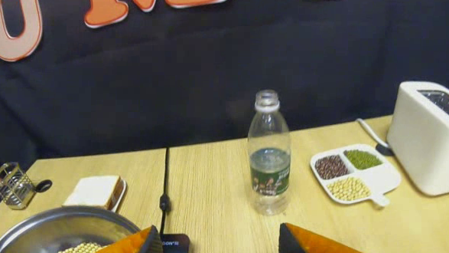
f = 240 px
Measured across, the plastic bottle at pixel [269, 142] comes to 5.6 centimetres.
